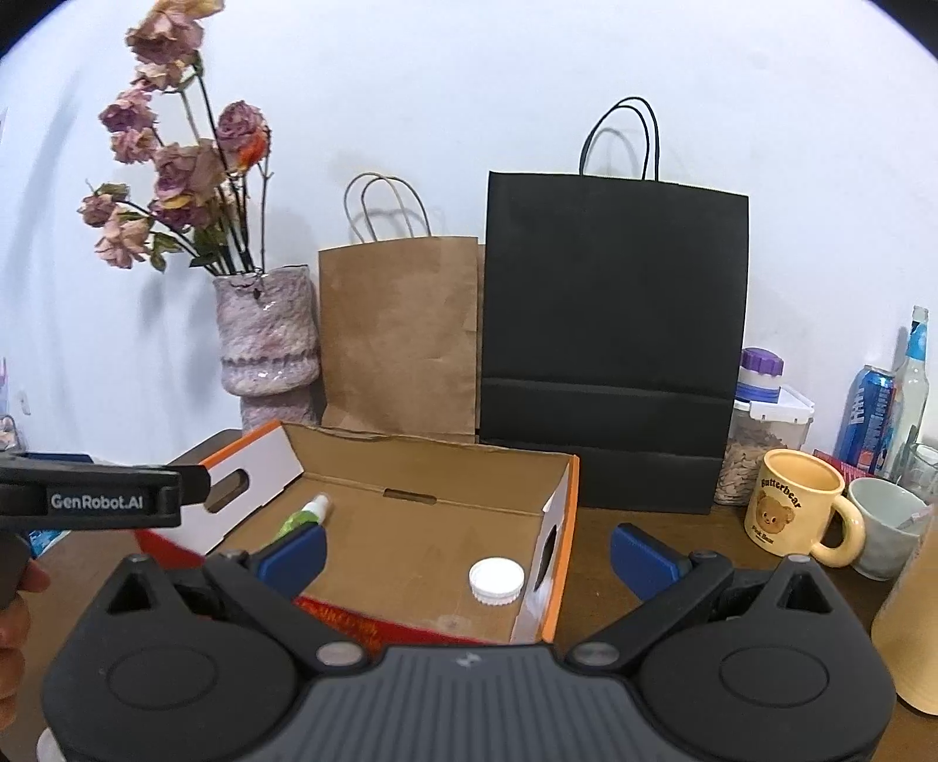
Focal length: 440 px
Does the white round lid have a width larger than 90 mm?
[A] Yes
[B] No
[B]
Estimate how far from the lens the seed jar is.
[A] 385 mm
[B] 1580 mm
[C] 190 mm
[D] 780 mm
[A]
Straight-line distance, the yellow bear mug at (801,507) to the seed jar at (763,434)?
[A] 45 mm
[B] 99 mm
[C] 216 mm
[B]
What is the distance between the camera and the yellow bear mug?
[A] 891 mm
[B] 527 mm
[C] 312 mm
[C]
